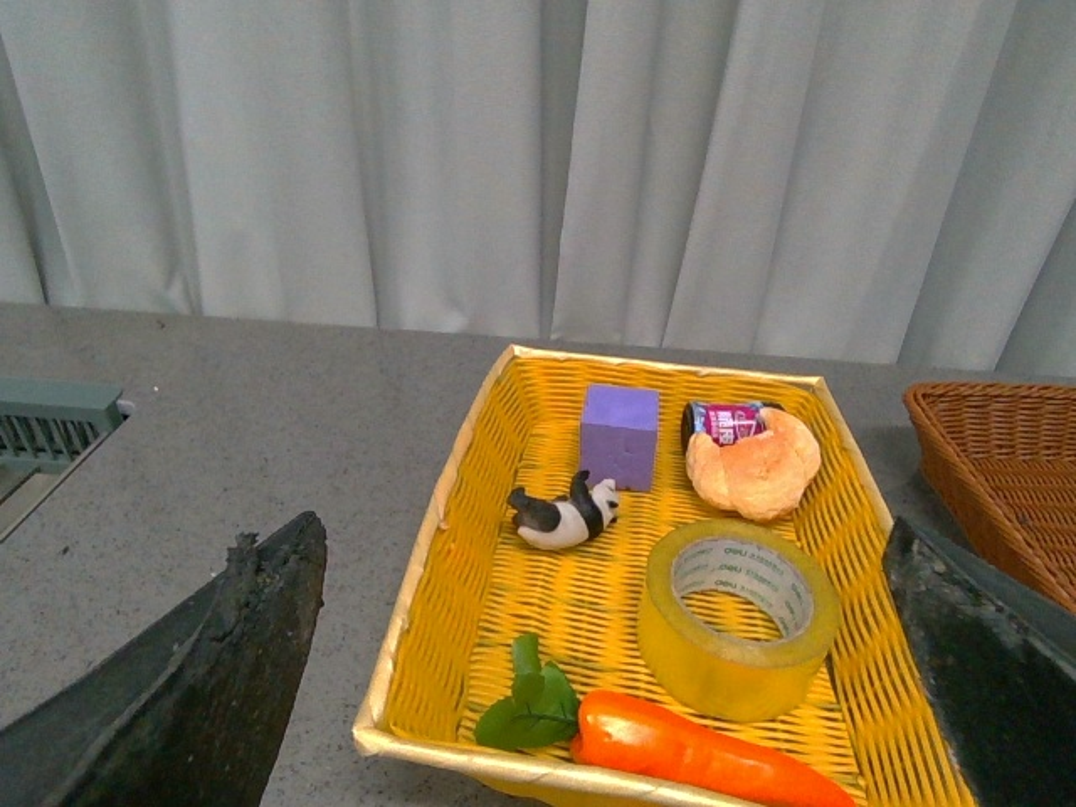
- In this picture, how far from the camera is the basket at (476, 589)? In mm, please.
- 417 mm
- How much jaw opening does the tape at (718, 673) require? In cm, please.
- 10.1 cm
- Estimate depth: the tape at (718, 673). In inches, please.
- 13.7 in
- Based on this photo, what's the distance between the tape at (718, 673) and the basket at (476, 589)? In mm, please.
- 151 mm
